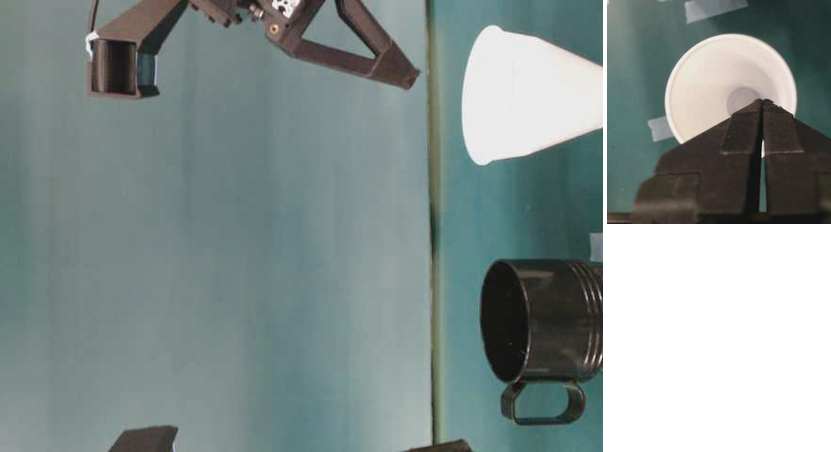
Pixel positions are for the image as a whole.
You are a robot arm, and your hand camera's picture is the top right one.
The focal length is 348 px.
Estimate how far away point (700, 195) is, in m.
0.08
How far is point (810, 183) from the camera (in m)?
0.08
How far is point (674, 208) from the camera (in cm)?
7.9
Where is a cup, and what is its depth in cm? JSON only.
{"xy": [714, 81], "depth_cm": 25.5}
